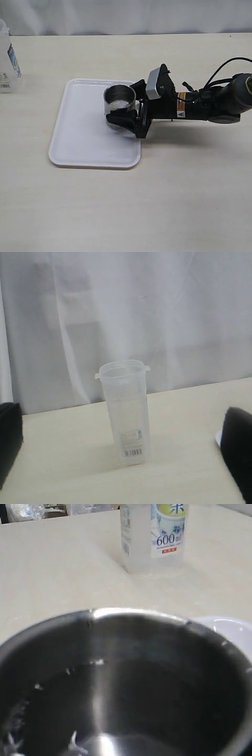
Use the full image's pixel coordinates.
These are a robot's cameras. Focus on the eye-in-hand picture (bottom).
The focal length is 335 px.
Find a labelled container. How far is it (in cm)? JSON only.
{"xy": [155, 534], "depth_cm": 34.7}
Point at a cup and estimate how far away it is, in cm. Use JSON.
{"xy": [117, 707], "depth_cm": 13.7}
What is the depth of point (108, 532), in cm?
52.4
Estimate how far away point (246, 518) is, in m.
0.547
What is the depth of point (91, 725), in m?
0.137
